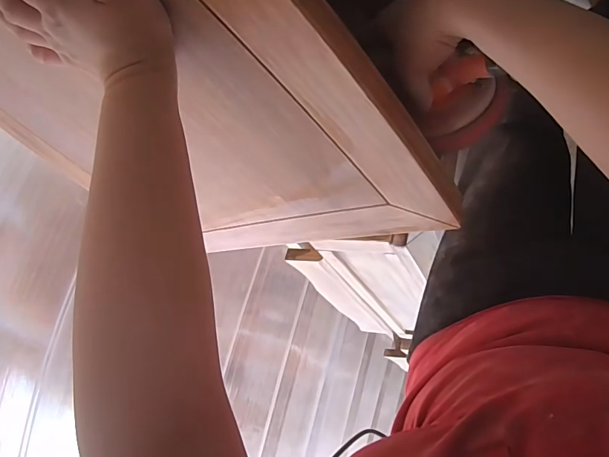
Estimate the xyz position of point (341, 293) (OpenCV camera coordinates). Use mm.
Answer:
(74, 131, 915)

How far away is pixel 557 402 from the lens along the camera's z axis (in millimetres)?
183

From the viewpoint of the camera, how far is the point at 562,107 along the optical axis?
204 mm

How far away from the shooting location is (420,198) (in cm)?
34.7

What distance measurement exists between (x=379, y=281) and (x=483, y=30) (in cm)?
66.0

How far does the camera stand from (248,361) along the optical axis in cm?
104.6

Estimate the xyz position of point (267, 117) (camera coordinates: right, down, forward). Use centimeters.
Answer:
(-2.7, -7.8, 31.5)

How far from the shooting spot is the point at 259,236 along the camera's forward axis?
0.500 m

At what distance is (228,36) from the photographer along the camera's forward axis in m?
0.256

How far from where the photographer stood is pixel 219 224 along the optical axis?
0.497 m

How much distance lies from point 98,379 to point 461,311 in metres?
0.392

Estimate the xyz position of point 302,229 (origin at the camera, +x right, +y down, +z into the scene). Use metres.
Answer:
(-0.002, 0.001, 0.450)

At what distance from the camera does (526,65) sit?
21.0 cm

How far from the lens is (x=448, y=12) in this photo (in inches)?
9.30
